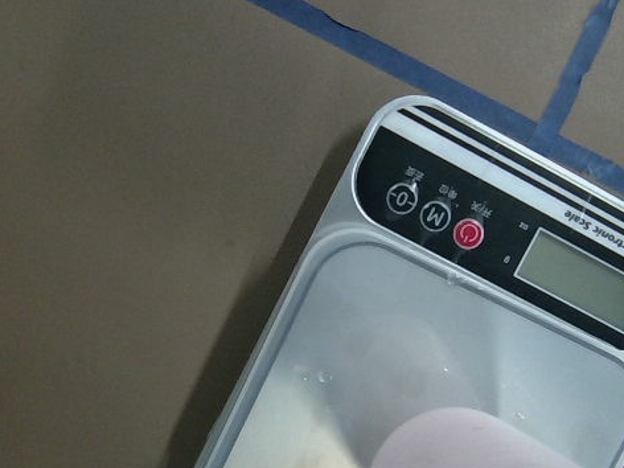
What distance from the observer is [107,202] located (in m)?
0.25

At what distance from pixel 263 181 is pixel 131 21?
0.260ft

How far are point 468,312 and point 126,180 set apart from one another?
5.63 inches

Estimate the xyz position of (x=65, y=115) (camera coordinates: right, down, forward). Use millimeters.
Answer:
(-96, -46, 247)

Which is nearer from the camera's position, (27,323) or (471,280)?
(471,280)

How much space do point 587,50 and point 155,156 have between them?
18.0cm

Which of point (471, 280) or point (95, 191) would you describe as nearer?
point (471, 280)

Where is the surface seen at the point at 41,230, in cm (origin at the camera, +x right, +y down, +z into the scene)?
(-10.8, -0.1, 24.9)

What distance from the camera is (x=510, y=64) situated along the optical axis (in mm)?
250

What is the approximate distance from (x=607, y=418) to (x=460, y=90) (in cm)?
14.0

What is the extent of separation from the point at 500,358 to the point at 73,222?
17.4 centimetres

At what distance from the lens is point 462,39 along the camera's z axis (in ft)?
0.82

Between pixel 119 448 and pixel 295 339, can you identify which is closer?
pixel 295 339

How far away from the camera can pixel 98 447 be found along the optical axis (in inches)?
10.02

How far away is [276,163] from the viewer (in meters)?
0.25

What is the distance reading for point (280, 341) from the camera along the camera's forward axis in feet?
0.72

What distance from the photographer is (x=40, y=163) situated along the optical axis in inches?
9.74

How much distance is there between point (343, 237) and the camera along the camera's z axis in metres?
0.22

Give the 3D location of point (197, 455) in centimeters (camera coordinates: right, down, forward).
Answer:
(-4.8, 9.3, 25.6)

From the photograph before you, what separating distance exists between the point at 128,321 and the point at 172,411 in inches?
1.64

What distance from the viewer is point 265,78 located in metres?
0.25
